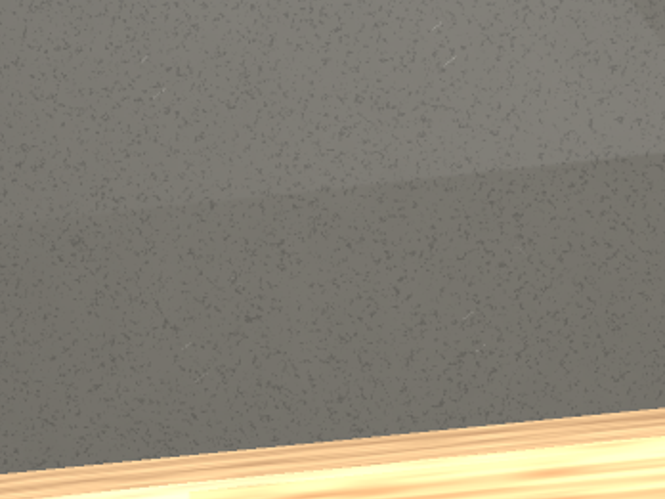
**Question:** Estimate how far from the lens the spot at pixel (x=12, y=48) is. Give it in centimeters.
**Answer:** 118.7 centimeters.

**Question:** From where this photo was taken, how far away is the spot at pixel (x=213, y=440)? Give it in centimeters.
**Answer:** Estimated at 122.6 centimeters.

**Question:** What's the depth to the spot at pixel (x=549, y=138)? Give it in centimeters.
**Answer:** Estimated at 112.6 centimeters.

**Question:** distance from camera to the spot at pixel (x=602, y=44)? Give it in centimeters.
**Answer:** Close to 110.4 centimeters.

